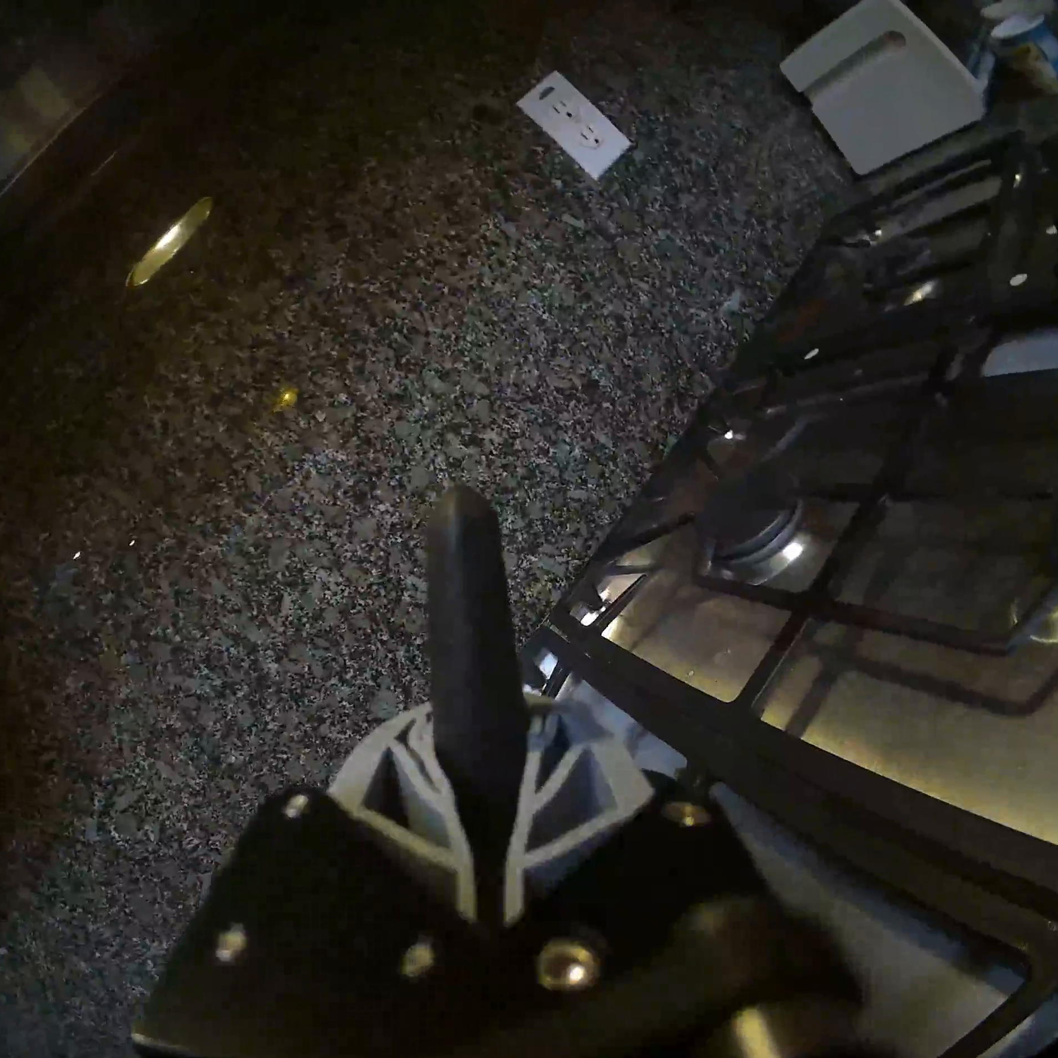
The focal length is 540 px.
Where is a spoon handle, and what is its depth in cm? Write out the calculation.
Position in the image: (473, 658)
Endpoints: (431, 709), (525, 701)
Size in pixels = sqrt((525 - 431)^2 + (709 - 701)^2) = 94 px
Physical size ≈ 1.8 cm
Depth = focal length * physical size / size in pixels = 540 * 1.8 / 94 = 10.3 cm
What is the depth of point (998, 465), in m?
0.22
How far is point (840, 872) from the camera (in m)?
0.17
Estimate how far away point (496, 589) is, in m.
0.11
